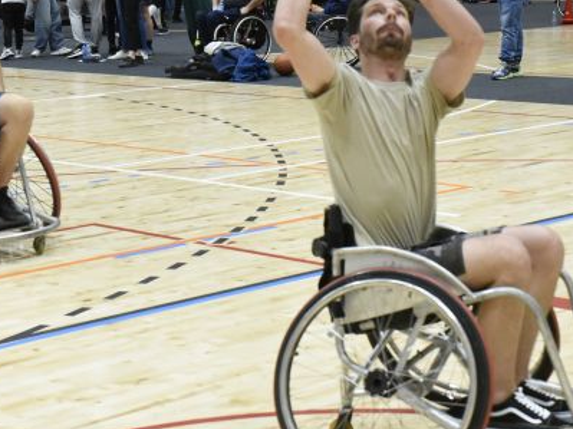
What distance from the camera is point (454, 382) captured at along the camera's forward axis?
155 inches

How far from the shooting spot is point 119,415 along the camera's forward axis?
12.4 ft

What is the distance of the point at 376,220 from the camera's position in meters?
3.35

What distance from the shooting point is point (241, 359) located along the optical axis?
4.26 m

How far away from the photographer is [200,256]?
5679 mm

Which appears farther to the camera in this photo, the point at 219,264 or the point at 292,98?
the point at 292,98

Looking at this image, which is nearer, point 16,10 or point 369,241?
point 369,241

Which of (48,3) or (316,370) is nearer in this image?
(316,370)

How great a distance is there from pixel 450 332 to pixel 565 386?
0.99 feet

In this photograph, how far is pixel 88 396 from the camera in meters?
3.94

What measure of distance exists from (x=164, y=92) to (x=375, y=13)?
862cm

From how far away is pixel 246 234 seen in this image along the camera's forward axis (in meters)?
6.06

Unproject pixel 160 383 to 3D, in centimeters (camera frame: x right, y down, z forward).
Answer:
(-34, 46, 404)

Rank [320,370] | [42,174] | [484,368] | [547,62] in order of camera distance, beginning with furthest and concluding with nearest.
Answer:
[547,62] → [42,174] → [320,370] → [484,368]

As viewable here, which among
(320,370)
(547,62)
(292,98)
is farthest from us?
(547,62)

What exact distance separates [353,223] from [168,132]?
20.1 ft

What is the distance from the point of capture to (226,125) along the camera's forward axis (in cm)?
964

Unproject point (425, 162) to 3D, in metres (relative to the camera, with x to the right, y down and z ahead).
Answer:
(0.32, -0.12, 3.38)

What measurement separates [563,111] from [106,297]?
549 cm

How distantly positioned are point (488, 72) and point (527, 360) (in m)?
9.32

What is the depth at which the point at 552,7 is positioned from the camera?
2188cm

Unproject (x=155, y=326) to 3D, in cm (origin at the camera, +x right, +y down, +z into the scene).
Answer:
(-41, 35, 465)

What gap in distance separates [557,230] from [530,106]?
4384 millimetres
